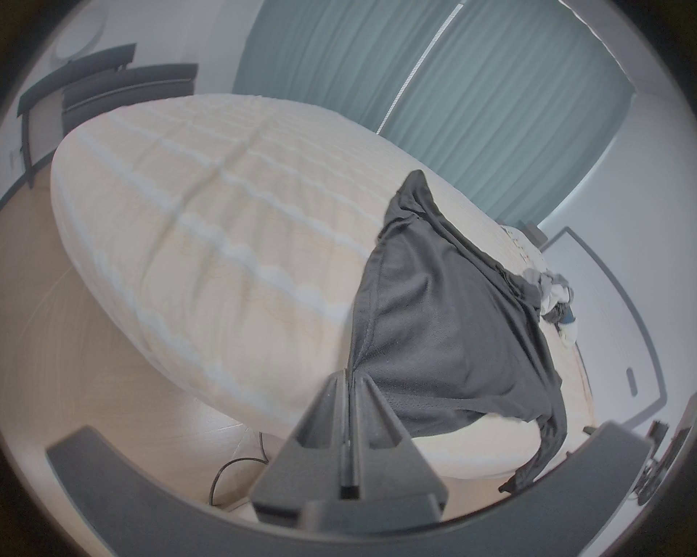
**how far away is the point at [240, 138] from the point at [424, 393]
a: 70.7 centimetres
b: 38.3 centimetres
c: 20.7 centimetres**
b

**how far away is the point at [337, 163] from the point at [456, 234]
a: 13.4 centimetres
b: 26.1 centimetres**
b

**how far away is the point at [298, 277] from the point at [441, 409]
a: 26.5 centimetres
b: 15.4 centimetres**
b

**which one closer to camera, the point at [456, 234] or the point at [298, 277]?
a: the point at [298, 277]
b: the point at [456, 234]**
a

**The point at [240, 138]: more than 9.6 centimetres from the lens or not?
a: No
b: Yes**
b

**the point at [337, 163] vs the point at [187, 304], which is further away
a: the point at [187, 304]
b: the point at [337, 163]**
b

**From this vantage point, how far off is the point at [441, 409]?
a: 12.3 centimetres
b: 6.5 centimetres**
a

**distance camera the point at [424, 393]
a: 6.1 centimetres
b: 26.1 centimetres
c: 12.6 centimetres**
c

